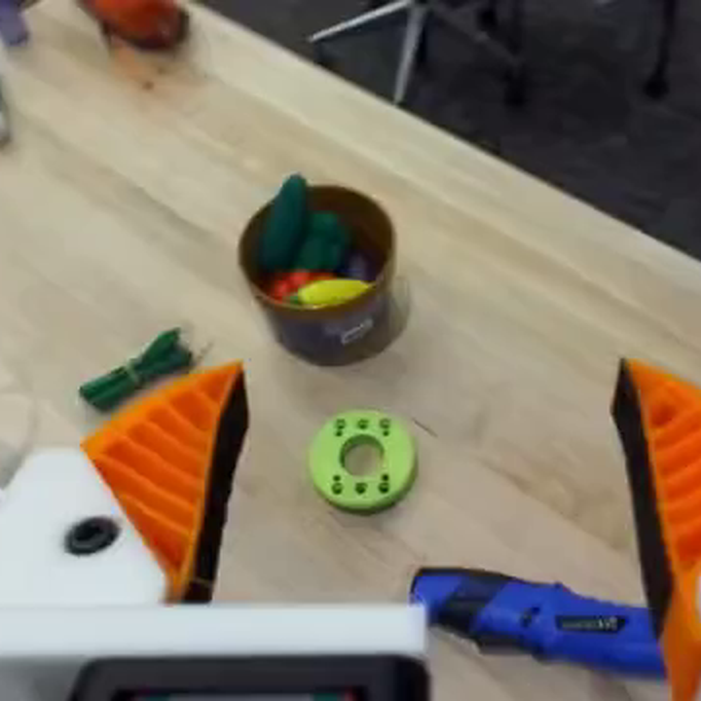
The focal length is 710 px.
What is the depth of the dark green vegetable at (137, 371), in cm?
60.5
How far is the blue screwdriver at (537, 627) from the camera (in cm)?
48.7
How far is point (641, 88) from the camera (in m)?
2.252
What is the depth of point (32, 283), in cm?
72.1
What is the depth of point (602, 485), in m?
0.600
